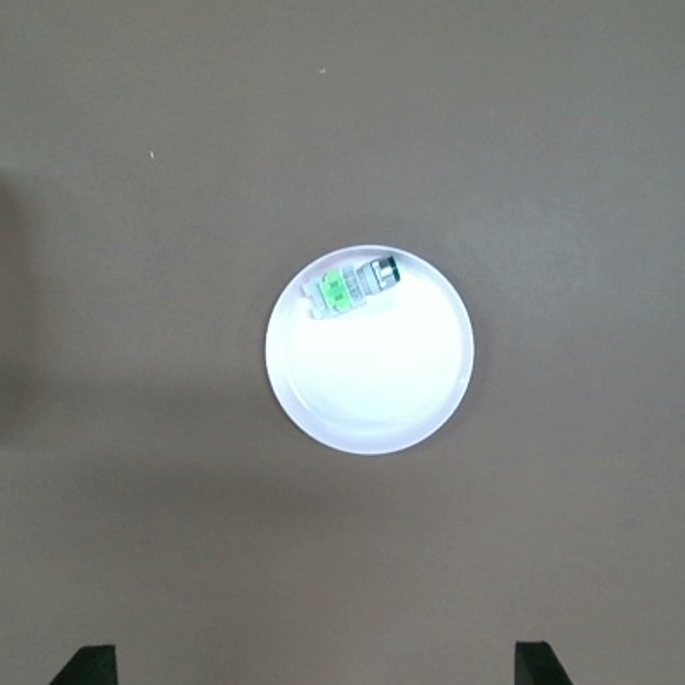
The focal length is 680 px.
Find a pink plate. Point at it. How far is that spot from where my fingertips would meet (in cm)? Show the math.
Where the fingertips would meet: at (315, 656), depth ≈ 16.4 cm
Pink plate: at (374, 383), depth ≈ 61.7 cm
Forward = object depth - fingertip depth = 61.7 - 16.4 = 45.3 cm
Right of the fingertips ≈ 2.4 cm
Down from the fingertips ≈ -8.5 cm
Straight-line distance = sqrt(forward^2 + right^2 + down^2) = sqrt(45.3^2 + 2.4^2 + (-8.5)^2) = 46.2 cm
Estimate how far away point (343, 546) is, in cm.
64.4
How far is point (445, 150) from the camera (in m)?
0.586
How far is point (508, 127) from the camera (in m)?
0.581
